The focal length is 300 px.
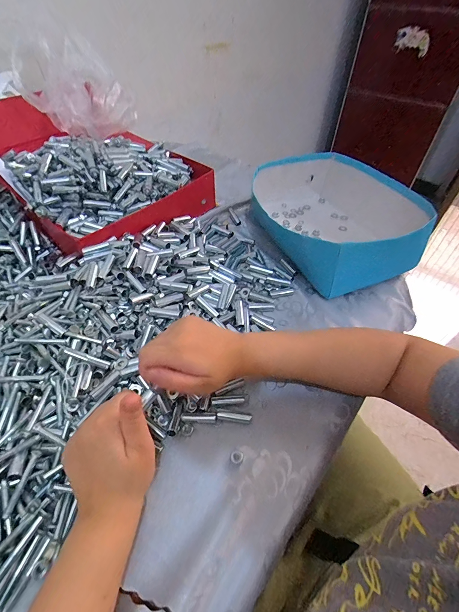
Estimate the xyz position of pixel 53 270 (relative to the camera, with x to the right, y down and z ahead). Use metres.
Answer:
(-0.249, -0.051, 0.420)

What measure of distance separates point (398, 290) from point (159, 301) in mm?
375

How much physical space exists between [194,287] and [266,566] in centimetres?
31.9

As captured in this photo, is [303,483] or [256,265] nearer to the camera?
[303,483]

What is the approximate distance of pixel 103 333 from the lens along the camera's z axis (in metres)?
0.368

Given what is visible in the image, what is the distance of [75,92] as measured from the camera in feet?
1.812

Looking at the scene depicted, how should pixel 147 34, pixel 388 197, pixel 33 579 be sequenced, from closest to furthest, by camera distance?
pixel 33 579 → pixel 388 197 → pixel 147 34

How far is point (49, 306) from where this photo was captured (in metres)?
0.380

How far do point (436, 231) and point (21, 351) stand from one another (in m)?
2.815

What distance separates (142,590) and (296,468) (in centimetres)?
16.8

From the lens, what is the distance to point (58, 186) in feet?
1.577

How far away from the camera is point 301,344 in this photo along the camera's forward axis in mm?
322

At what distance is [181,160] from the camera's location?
60.5cm

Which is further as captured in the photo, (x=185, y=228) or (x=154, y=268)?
(x=185, y=228)

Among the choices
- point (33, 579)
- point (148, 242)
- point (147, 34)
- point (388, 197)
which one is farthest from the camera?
point (147, 34)

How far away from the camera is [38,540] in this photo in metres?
0.264

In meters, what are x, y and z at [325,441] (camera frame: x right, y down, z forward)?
(0.106, 0.150, 0.328)

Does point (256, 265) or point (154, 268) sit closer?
point (154, 268)

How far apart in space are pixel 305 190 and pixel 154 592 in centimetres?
68.0

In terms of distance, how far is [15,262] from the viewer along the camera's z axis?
1.553 ft

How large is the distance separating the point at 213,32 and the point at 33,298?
1.141 meters

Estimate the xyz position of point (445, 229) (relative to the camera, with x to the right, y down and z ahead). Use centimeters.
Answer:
(170.3, -60.5, 233.6)

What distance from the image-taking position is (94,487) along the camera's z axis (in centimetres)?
24.3
